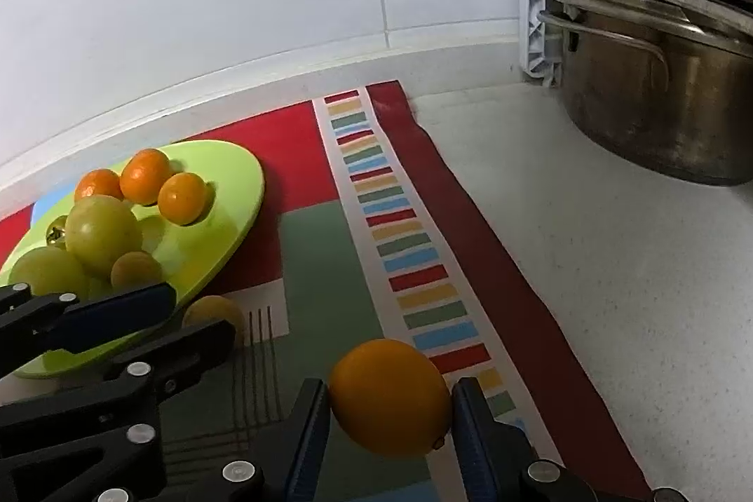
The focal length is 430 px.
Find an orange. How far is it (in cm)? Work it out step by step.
Position in the image: (389, 397)
Edge pixels: (389, 339), (389, 455)
Apparent span = 455 - 339 = 116 px
Actual span: about 3.2 cm
Distance = focal length * actual span / apparent span = 430 * 3.2 / 116 = 11.9 cm
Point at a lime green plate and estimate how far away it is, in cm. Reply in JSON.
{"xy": [194, 251], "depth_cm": 22.0}
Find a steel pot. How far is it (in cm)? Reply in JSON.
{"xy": [685, 99], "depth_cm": 20.4}
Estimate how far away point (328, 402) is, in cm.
11.6
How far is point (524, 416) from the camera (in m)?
0.146
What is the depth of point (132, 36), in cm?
26.9
